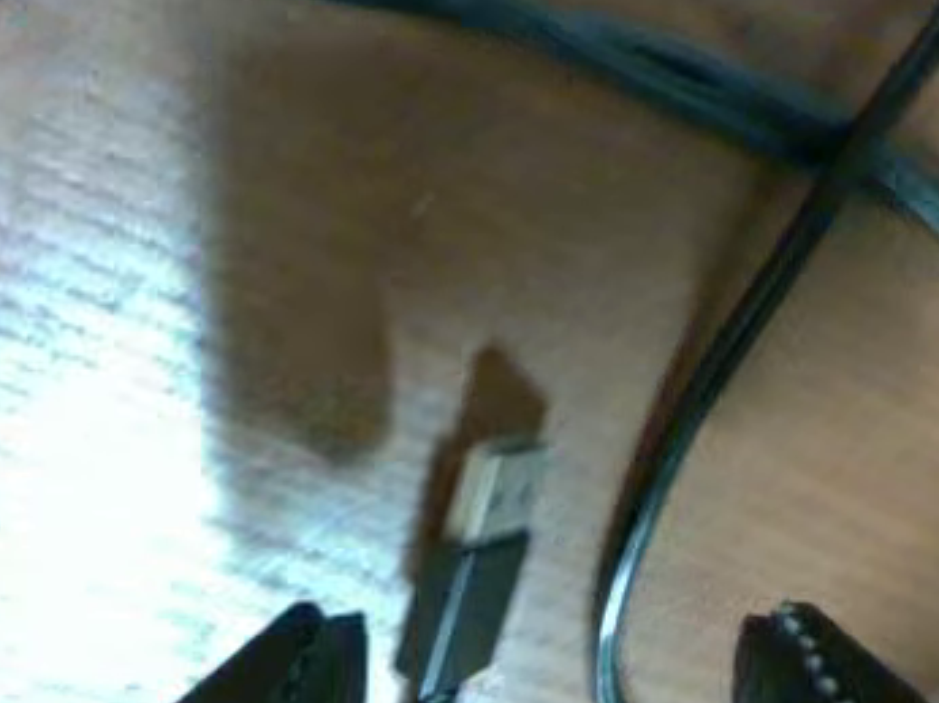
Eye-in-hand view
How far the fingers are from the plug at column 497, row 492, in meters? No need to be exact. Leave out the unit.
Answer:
0.03
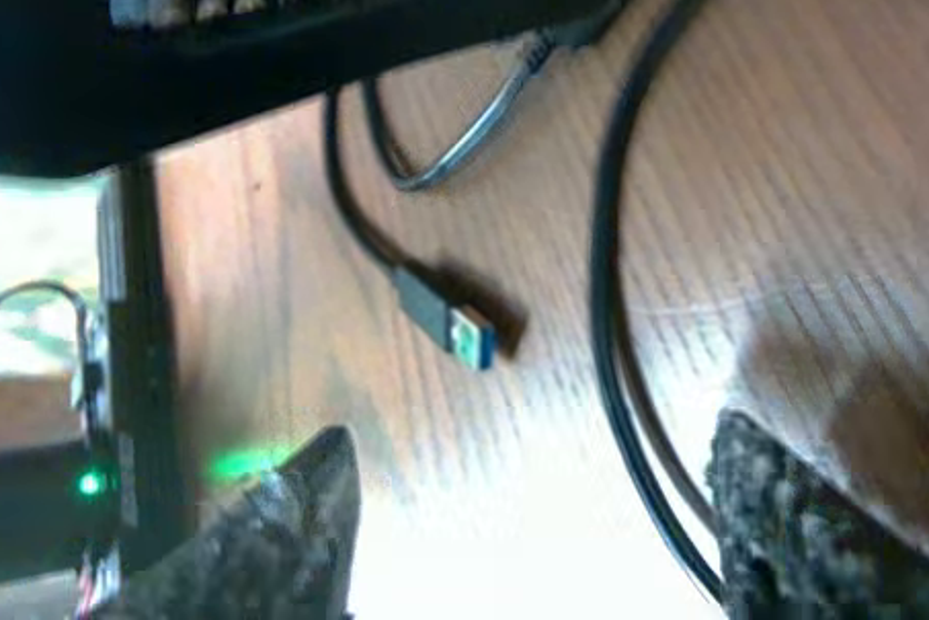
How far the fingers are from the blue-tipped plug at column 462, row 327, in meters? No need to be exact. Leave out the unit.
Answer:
0.07
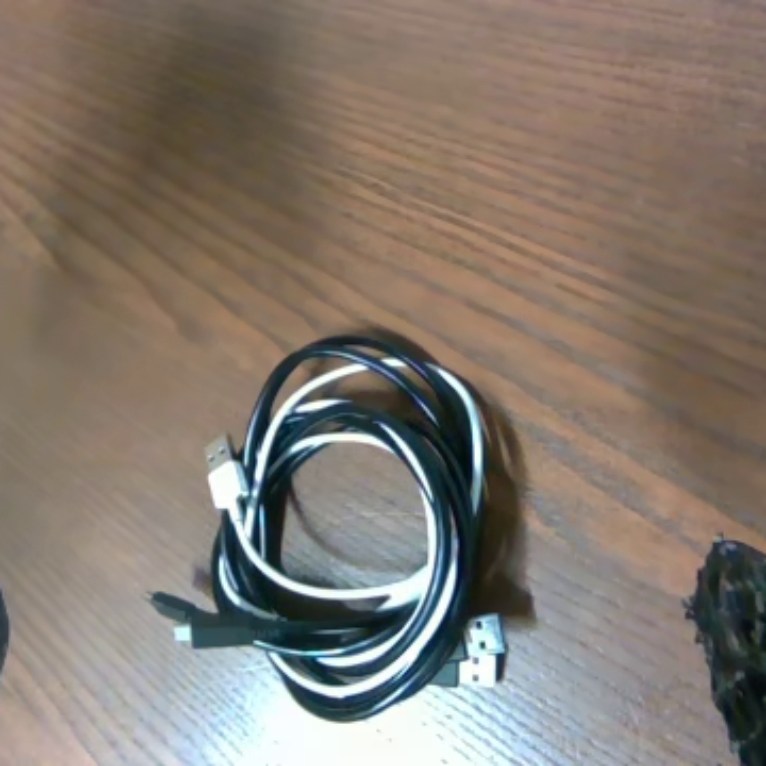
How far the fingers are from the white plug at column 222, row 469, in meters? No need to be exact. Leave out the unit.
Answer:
0.17
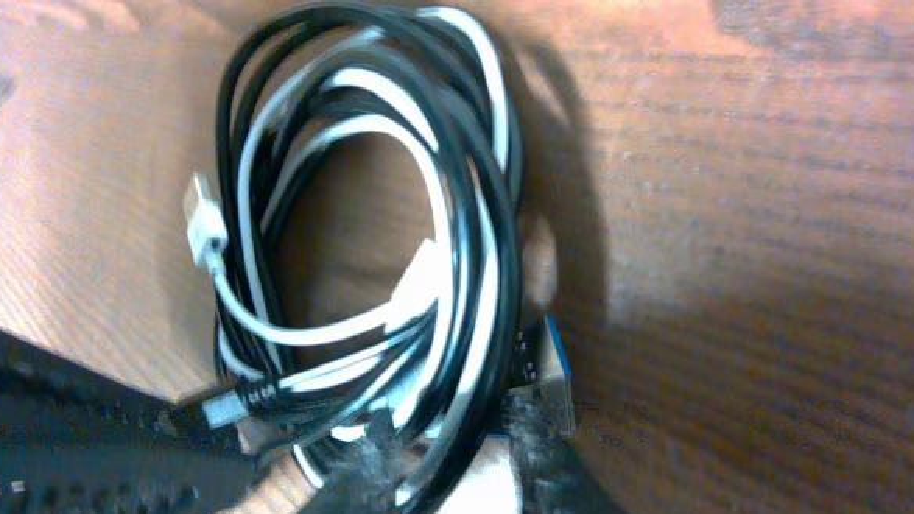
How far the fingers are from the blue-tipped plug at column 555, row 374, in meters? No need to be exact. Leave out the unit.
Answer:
0.03
